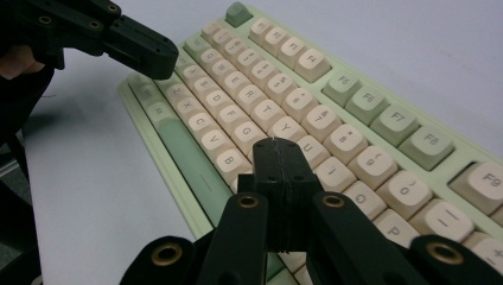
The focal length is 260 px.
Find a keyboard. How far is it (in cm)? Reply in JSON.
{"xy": [368, 112], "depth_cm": 14.3}
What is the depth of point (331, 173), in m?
0.13
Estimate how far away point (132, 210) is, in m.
0.17
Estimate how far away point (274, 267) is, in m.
0.12
